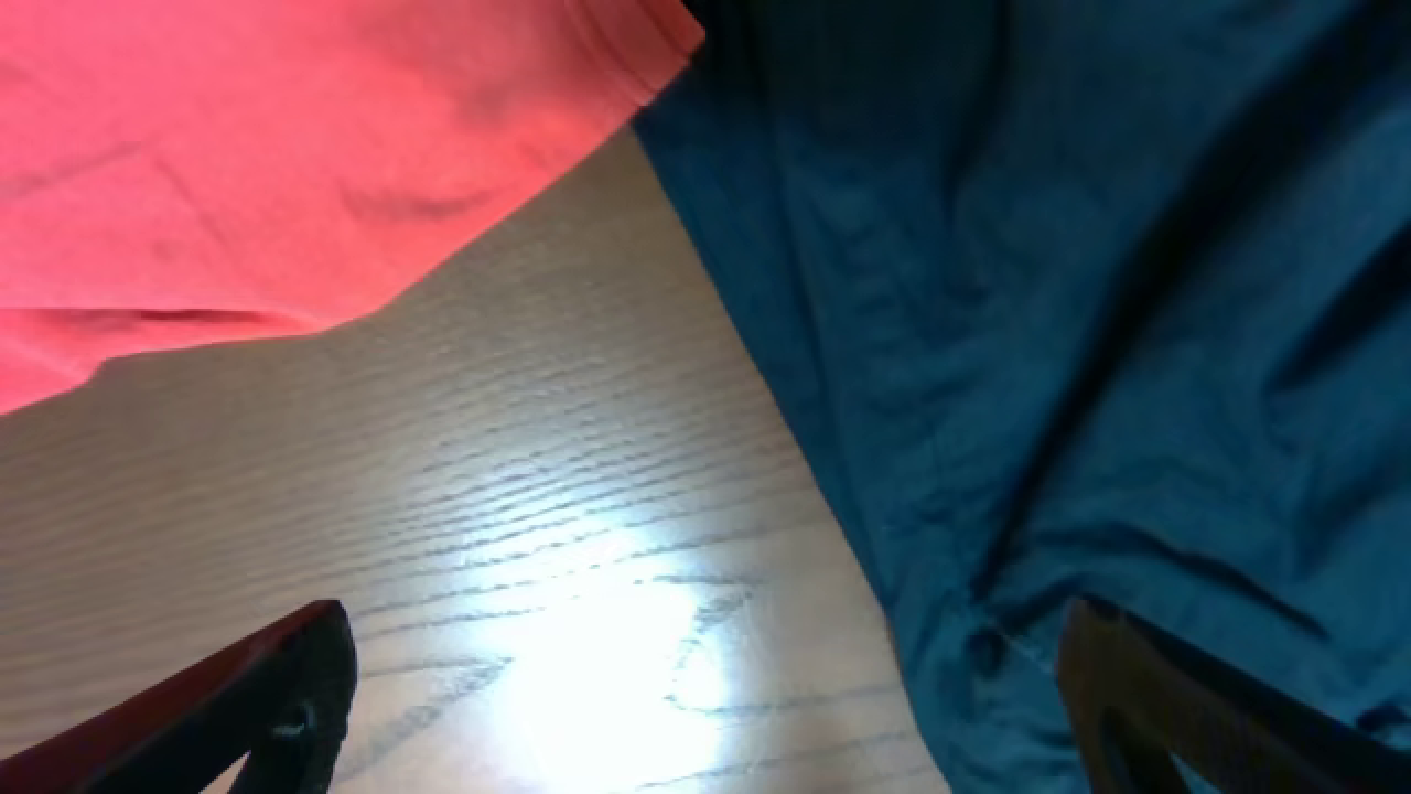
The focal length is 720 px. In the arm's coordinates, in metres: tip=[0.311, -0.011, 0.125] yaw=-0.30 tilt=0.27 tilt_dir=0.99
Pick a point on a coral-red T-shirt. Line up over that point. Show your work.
Coral-red T-shirt: pixel (267, 151)
Where the gripper would land: (669, 429)
Error right in the picture ≈ -0.115 m
Error up in the picture ≈ 0.085 m
Picture right, in the arm's axes = (cos(yaw), sin(yaw)) = (cos(-0.30), sin(-0.30)) = (0.955, -0.296)
Picture up, in the arm's axes = (-sin(yaw), cos(yaw)) = (0.296, 0.955)
Move = error right × picture right + error up × picture up = -0.115 × (0.955, -0.296) + 0.085 × (0.296, 0.955) = (-0.085, 0.115) m
Goal = tip + move = (0.311, -0.011) + (-0.085, 0.115) = (0.226, 0.104) m
Length of the move = √((-0.085)² + 0.115²) = 0.143 m
Lined up already (within 0.02 m)? 0.143 ≥ 0.02, so no
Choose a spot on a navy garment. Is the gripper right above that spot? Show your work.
Navy garment: pixel (1046, 206)
Where the gripper would land: (669, 429)
Error right in the picture ≈ 0.110 m
Error up in the picture ≈ 0.068 m
Picture right, in the arm's axes = (cos(yaw), sin(yaw)) = (cos(-0.30), sin(-0.30)) = (0.955, -0.296)
Picture up, in the arm's axes = (-sin(yaw), cos(yaw)) = (0.296, 0.955)
Move = error right × picture right + error up × picture up = 0.110 × (0.955, -0.296) + 0.068 × (0.296, 0.955) = (0.125, 0.032) m
Goal = tip + move = (0.311, -0.011) + (0.125, 0.032) = (0.436, 0.021) m
Length of the move = √(0.125² + 0.032²) = 0.129 m
Lined up (within 0.02 m)? 0.129 ≥ 0.02, so no
